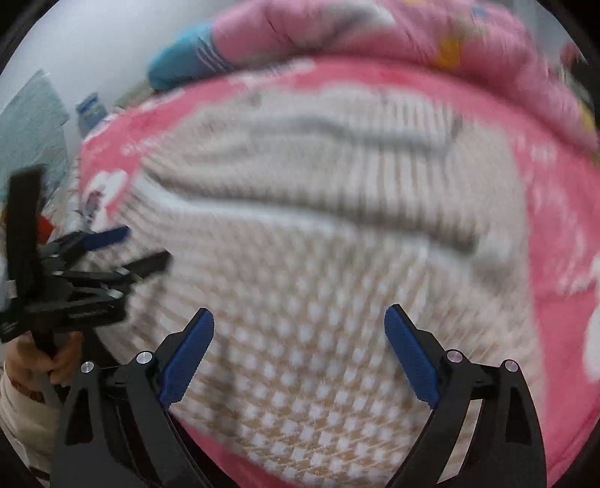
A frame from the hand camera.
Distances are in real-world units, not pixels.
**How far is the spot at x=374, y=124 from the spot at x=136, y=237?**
Straight line: 26.8 centimeters.

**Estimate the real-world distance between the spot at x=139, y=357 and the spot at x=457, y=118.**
Roughly 33.8 centimeters in a straight line.

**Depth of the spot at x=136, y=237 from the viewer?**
I'd say 20.0 centimeters.

